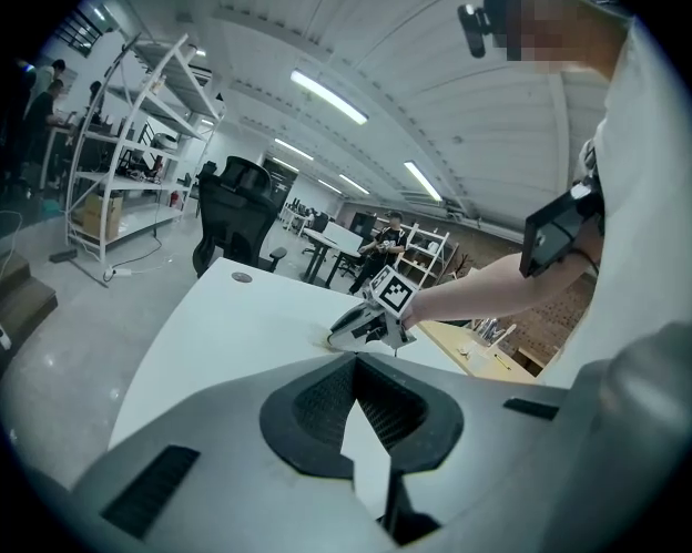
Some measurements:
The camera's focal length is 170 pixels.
additional distance point x=306, y=167 beyond point x=326, y=284: 213 centimetres
larger camera distance point x=311, y=355 or point x=416, y=146: Point x=416, y=146
closest to lens, point x=358, y=143 or point x=299, y=284: Point x=299, y=284
point x=297, y=159 camera distance: 474 centimetres
est. distance point x=299, y=284 to point x=326, y=284: 217 centimetres
